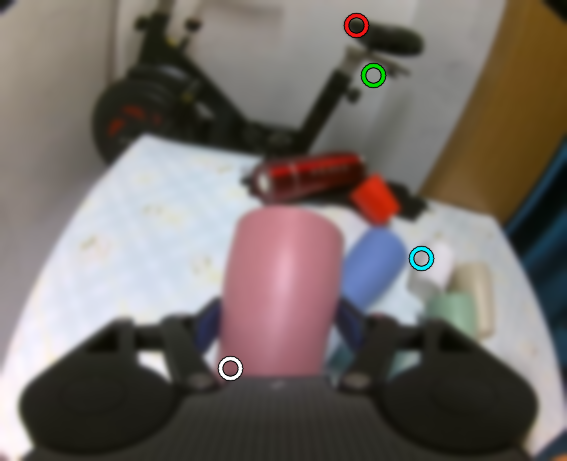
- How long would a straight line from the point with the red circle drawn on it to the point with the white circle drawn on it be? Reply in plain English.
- The estimated distance from the point with the white circle drawn on it to the point with the red circle drawn on it is 28.0 in.
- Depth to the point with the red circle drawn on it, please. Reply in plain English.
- The point with the red circle drawn on it lies at roughly 18.3 in from the camera.
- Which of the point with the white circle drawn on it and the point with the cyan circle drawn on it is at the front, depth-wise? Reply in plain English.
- Of the point with the white circle drawn on it and the point with the cyan circle drawn on it, the one in front from the camera's view is the point with the white circle drawn on it.
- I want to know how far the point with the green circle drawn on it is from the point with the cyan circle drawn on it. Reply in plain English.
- The point with the green circle drawn on it and the point with the cyan circle drawn on it sit about 31.4 in from each other.
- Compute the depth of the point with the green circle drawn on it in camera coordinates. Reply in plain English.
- From the viewpoint of this photo, the point with the green circle drawn on it is 31.3 in away.
